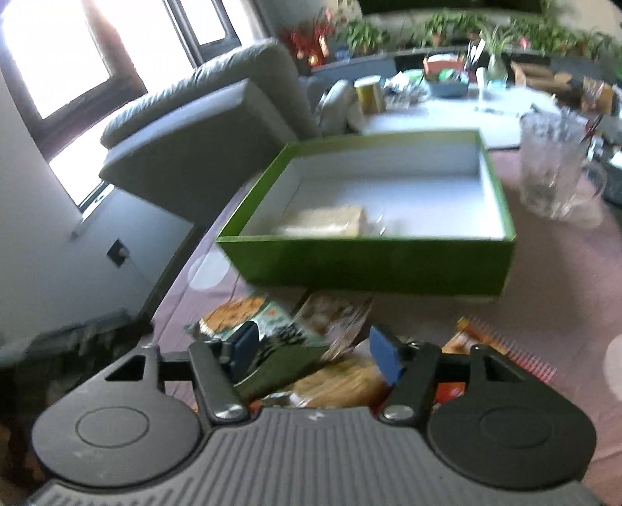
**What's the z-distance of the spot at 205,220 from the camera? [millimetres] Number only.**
928

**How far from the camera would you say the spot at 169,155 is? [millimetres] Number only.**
562

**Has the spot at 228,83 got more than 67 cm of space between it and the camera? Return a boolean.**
False

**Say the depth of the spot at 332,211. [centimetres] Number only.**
33

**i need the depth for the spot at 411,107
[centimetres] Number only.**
81

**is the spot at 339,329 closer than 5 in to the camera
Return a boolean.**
False

